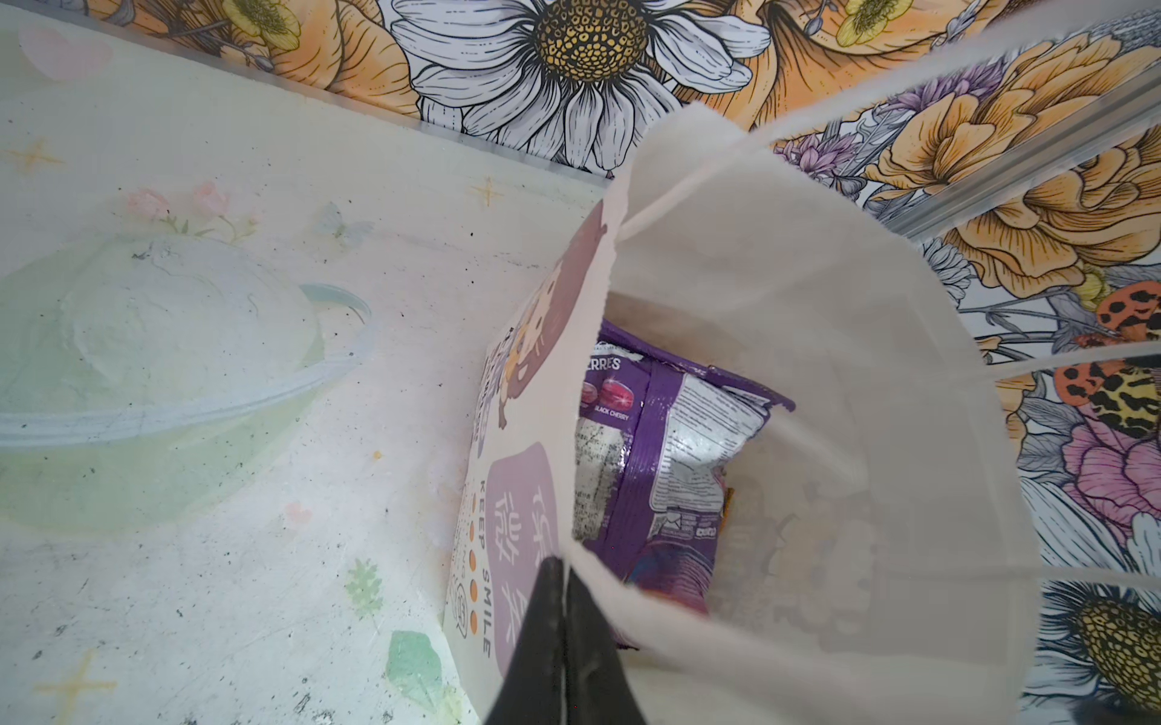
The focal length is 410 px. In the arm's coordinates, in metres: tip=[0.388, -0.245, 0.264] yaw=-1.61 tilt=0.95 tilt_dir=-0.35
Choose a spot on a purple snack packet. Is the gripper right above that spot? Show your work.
Purple snack packet: at (671, 416)
Where the gripper would land: (503, 573)
Error right in the picture ≈ 0.074 m
Error up in the picture ≈ 0.057 m
Picture right, in the arm's axes = (cos(yaw), sin(yaw)) = (cos(-1.61), sin(-1.61)) = (-0.039, -0.999)
Picture up, in the arm's axes = (-sin(yaw), cos(yaw)) = (0.999, -0.039)
Move = error right * picture right + error up * picture up = 0.074 * (-0.039, -0.999) + 0.057 * (0.999, -0.039) = (0.054, -0.076) m
Goal = tip + move = (0.388, -0.245) + (0.054, -0.076) = (0.442, -0.321) m
Distance to move = sqrt(0.054^2 + (-0.076)^2) = 0.093 m
Lined up (within 0.02 m)? 0.093 >= 0.02, so no
